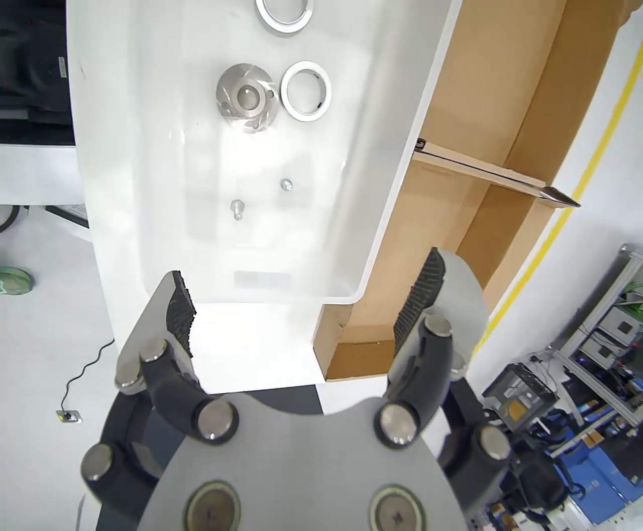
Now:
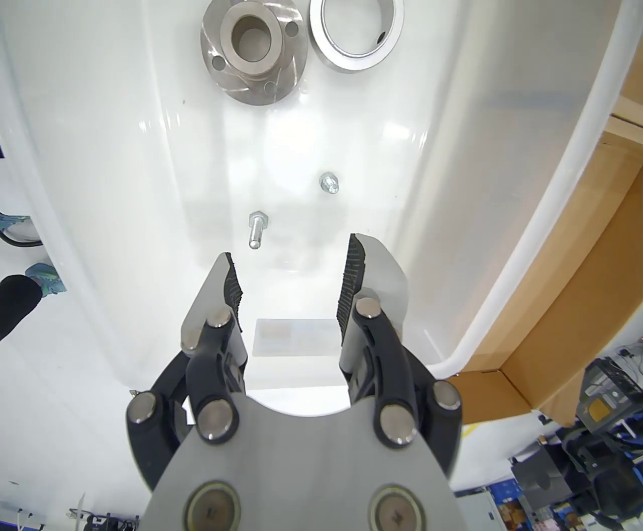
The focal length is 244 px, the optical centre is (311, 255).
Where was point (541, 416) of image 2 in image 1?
hidden
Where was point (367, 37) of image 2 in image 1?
[312, 104]
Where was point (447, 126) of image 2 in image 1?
[357, 158]
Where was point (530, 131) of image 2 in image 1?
[387, 162]
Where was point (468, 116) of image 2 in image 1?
[366, 153]
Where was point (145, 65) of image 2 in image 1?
[177, 99]
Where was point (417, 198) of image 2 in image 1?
[341, 199]
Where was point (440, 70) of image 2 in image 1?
[352, 126]
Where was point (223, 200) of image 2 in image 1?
[214, 189]
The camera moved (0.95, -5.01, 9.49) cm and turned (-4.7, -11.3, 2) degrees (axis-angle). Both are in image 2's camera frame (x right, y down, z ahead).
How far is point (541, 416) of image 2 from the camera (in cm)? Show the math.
Match in image 1: hidden, so can't triangulate
Depth ≈ 235.7 cm
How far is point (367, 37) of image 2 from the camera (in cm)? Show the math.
Match in image 1: (312, 104)
Lens distortion: too large to triangulate
Depth ≈ 13.2 cm
